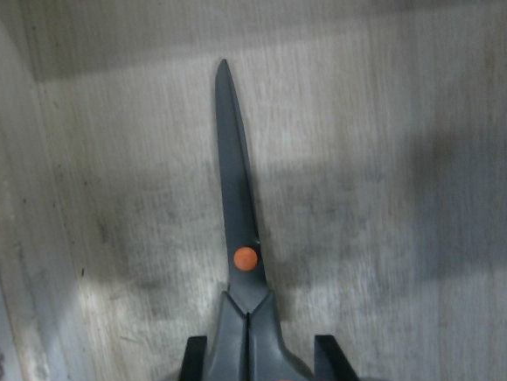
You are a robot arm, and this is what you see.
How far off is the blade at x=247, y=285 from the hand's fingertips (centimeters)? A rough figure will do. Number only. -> 3
